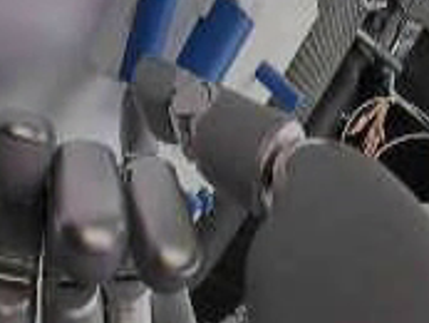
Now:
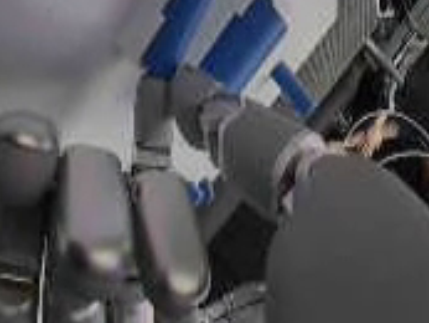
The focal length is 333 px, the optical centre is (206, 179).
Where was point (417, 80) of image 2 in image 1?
[417, 65]
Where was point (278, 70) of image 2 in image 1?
[262, 71]
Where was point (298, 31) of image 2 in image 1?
[273, 29]
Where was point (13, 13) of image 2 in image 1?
out of view
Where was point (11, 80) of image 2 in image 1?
out of view
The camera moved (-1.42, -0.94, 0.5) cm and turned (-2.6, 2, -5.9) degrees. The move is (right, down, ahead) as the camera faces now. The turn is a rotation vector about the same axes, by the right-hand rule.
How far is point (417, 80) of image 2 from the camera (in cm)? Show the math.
Match in image 1: (417, 65)
Lens distortion: too large to triangulate
Estimated depth ~ 103.1 cm
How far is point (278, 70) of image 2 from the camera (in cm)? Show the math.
Match in image 1: (262, 71)
Lens distortion: too large to triangulate
Estimated depth ~ 25.3 cm
